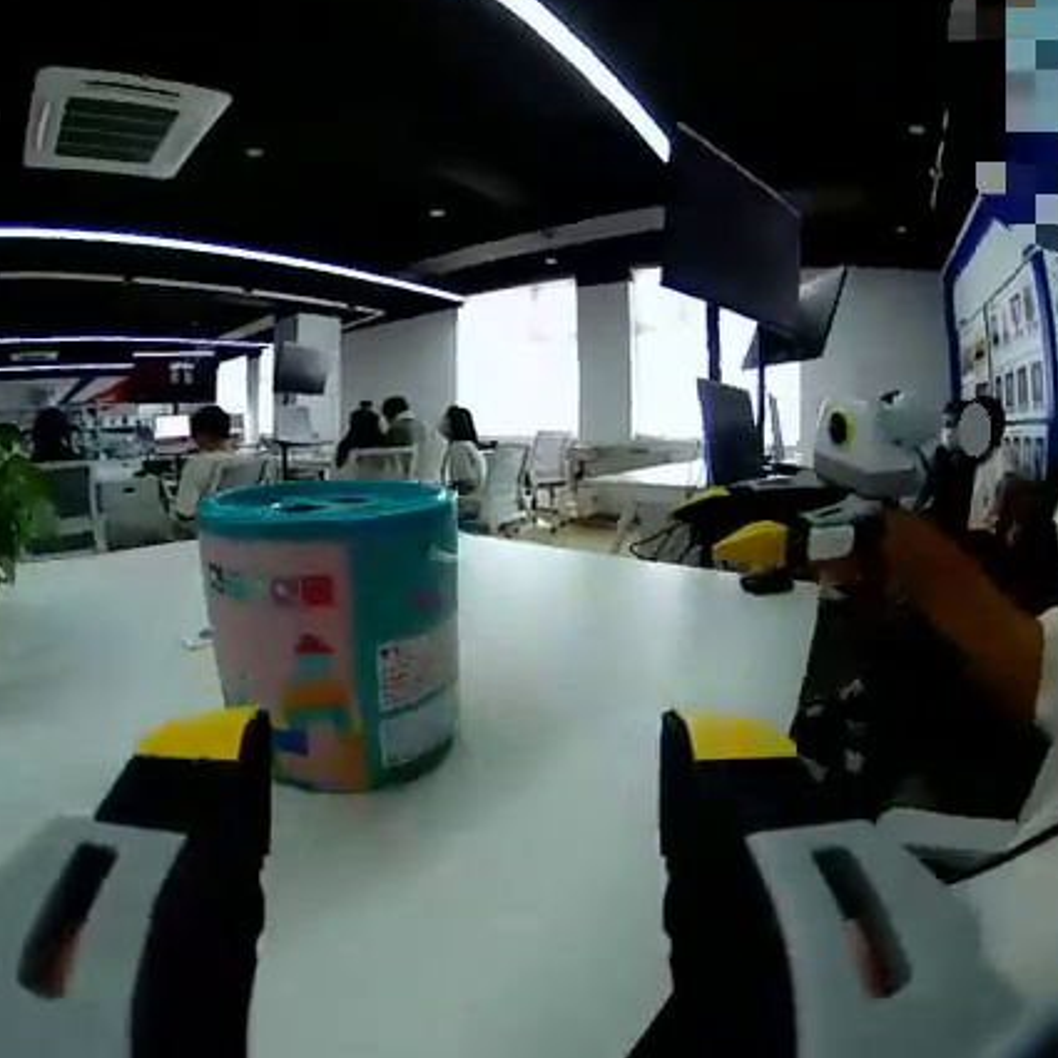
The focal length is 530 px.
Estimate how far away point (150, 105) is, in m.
1.56
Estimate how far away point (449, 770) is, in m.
0.35
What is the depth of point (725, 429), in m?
1.05
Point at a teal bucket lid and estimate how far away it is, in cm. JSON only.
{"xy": [255, 519], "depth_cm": 29.9}
